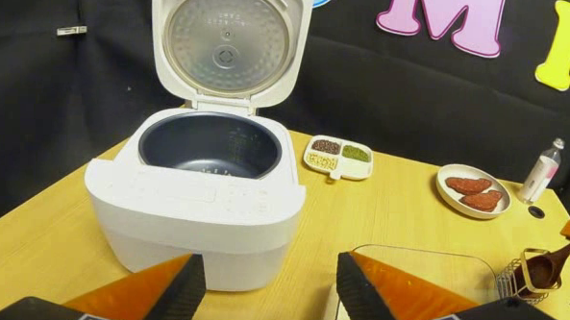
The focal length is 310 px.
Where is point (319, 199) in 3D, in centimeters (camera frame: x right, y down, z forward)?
(6.6, 8.7, 58.3)

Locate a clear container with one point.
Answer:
[420,265]

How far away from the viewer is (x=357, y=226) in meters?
0.525

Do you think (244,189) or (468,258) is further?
(468,258)

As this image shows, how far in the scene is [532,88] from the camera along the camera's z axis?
627 millimetres

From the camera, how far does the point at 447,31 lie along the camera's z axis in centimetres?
63.5

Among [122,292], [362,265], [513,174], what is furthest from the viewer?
[513,174]

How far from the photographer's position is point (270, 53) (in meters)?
0.435

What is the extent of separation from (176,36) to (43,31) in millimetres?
609

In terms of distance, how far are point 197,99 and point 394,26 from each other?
52.4 centimetres

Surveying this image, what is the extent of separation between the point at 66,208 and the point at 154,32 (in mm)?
369

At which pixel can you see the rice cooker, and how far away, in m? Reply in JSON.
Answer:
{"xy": [196, 208], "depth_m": 0.260}

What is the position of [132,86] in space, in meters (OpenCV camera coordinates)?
(-0.494, -0.256, 0.878)

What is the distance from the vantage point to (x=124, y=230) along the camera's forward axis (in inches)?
10.63

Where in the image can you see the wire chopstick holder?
(512, 279)

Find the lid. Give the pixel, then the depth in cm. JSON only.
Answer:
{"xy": [228, 38], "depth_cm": 41.9}

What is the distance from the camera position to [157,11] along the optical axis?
375 millimetres

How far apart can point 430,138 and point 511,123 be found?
0.263m

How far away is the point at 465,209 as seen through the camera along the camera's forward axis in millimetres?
566

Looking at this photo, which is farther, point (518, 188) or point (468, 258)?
point (518, 188)

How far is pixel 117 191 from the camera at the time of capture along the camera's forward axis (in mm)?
258
